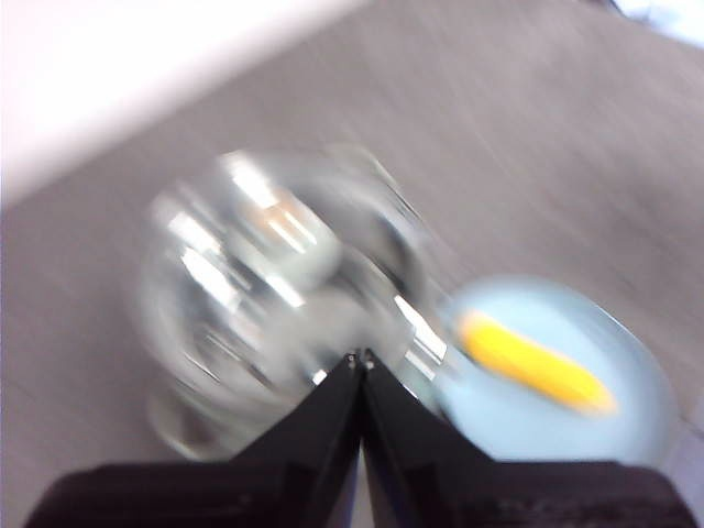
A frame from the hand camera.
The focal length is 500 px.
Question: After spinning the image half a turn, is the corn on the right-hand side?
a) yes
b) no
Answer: b

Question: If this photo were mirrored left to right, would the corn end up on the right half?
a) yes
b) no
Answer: b

